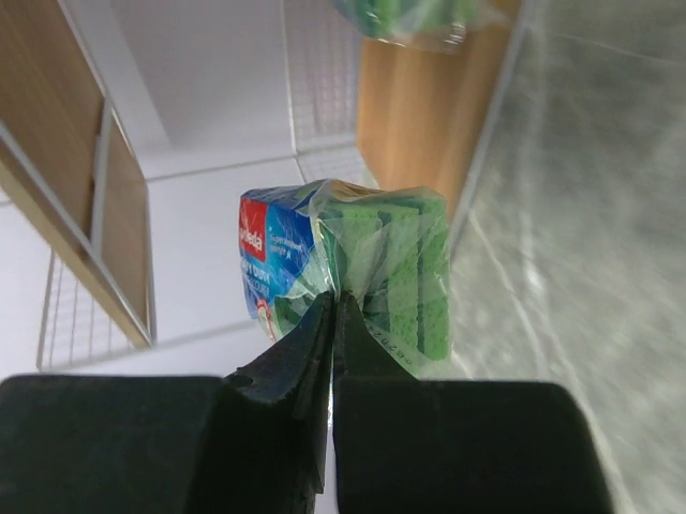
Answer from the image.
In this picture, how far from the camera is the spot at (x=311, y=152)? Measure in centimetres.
46.8 centimetres
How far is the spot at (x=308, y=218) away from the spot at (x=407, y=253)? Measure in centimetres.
3.9 centimetres
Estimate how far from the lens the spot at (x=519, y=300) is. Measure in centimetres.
26.8 centimetres
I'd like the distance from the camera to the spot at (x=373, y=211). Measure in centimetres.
14.8 centimetres
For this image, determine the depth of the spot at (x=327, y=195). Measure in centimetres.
16.0 centimetres
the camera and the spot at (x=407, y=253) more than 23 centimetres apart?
no
